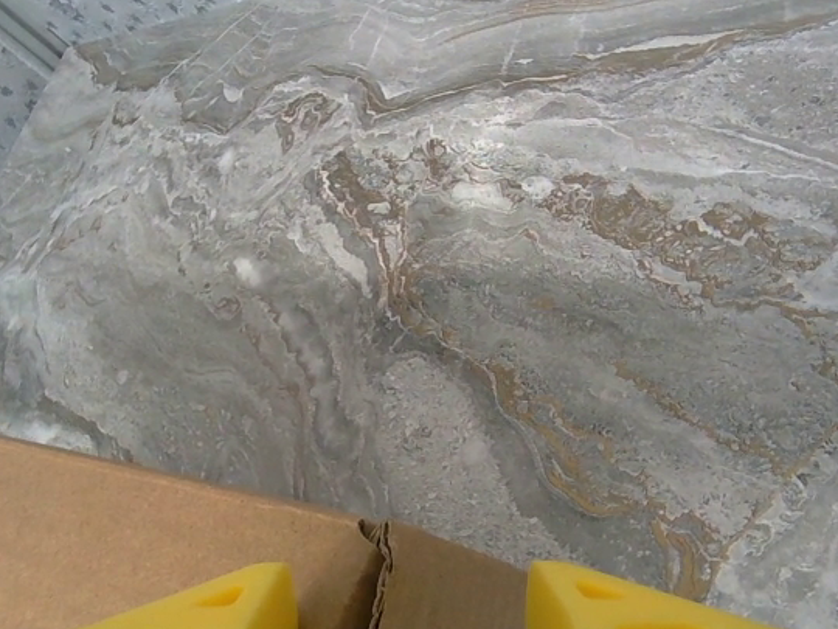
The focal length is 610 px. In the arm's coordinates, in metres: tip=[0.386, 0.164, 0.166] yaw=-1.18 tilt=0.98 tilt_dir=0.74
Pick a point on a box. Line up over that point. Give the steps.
Box: pixel (36, 542)
Where the gripper would land: (443, 599)
Gap right in the image ≈ -0.096 m
Gap up in the image ≈ 0.017 m
Image right, in the arm's axes = (cos(yaw), sin(yaw)) = (cos(-1.18), sin(-1.18)) = (0.381, -0.925)
Image up, in the arm's axes = (-sin(yaw), cos(yaw)) = (0.925, 0.381)
Move = gap right × image right + gap up × image up = -0.096 × (0.381, -0.925) + 0.017 × (0.925, 0.381) = (-0.021, 0.095) m
Target = tip + move = (0.386, 0.164) + (-0.021, 0.095) = (0.365, 0.259) m
Length of the move = √((-0.021)² + 0.095²) = 0.097 m
Lined up before moving (within 0.02 m)? 0.097 ≥ 0.02, so no
